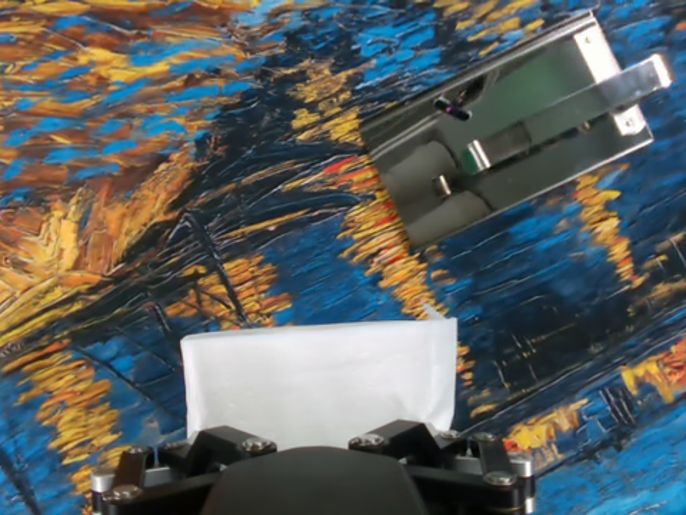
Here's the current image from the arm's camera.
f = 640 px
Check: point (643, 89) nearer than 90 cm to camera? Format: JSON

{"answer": true}

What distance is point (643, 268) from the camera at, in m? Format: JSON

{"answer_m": 0.474}

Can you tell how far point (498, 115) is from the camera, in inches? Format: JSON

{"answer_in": 18.1}

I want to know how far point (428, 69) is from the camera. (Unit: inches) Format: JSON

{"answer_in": 18.0}

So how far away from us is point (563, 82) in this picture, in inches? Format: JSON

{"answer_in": 18.1}

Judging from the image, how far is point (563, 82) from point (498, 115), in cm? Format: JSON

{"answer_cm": 5.0}

